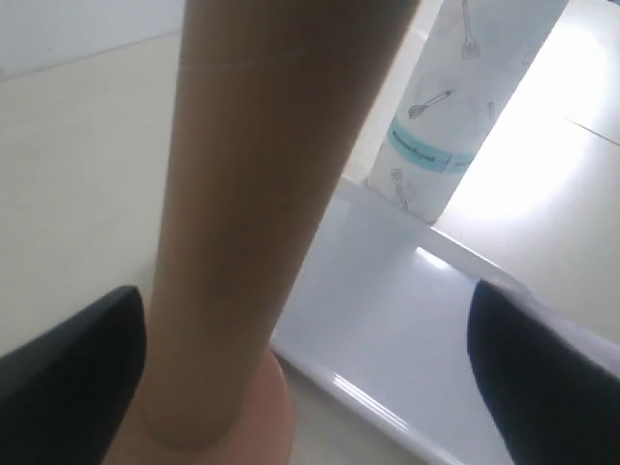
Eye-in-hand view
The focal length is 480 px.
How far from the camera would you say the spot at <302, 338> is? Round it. Approximately 12 inches.
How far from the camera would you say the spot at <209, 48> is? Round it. Approximately 4 inches.
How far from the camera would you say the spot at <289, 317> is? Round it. Approximately 12 inches.
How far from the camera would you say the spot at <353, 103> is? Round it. Approximately 4 inches.
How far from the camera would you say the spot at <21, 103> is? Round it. Approximately 16 inches.
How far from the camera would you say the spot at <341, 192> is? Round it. Approximately 17 inches.
